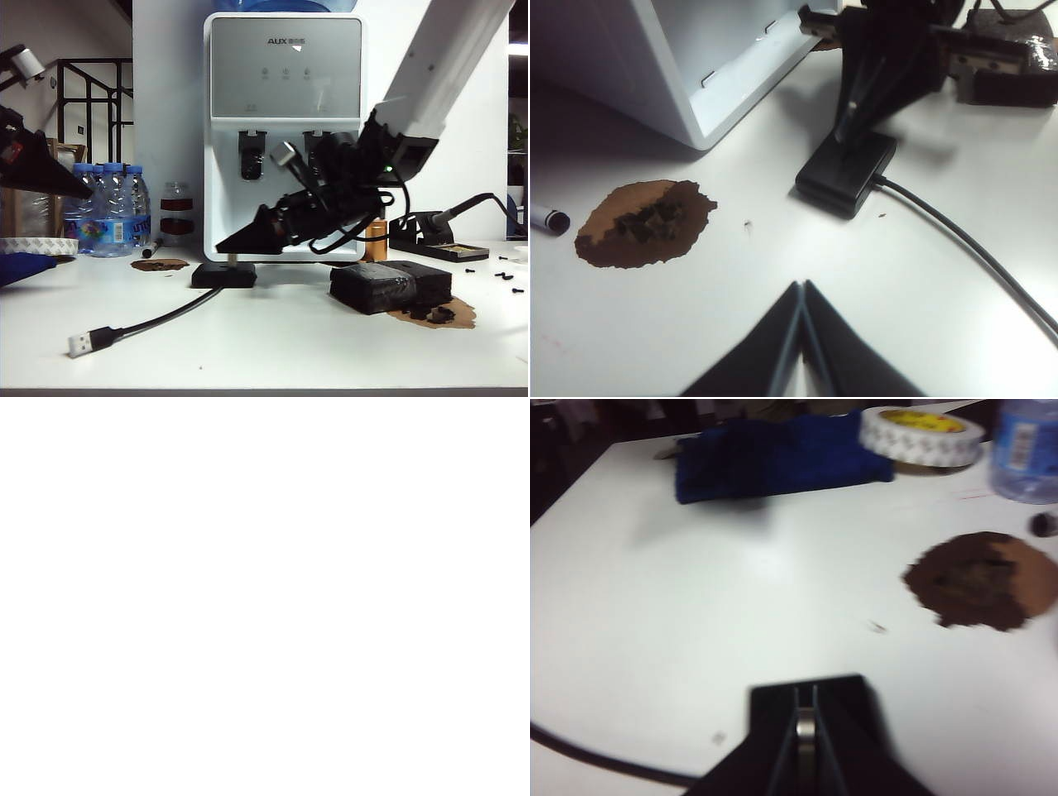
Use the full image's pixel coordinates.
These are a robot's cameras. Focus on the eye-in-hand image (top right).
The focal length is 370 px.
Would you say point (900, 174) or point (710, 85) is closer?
point (900, 174)

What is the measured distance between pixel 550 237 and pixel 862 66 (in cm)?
27.2

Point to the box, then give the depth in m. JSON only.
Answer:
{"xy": [847, 172], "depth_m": 0.261}

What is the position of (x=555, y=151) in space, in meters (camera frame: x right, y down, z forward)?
(-0.229, -0.045, 0.351)

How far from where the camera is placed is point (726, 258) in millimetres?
265

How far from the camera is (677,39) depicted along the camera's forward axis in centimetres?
31.9

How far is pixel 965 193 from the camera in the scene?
0.273m

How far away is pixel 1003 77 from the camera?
0.303 metres

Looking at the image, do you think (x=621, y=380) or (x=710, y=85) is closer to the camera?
(x=621, y=380)

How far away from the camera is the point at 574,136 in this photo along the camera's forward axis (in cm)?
35.9

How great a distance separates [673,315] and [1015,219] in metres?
0.240

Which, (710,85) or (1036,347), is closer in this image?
(1036,347)

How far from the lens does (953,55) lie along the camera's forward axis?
9.41 inches

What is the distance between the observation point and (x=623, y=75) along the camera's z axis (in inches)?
11.29

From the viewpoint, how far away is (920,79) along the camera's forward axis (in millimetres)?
246

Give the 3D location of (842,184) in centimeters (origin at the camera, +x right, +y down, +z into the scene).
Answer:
(2.8, -1.0, 25.5)

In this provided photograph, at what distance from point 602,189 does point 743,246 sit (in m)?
0.142

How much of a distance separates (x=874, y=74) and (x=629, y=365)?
24.3 cm
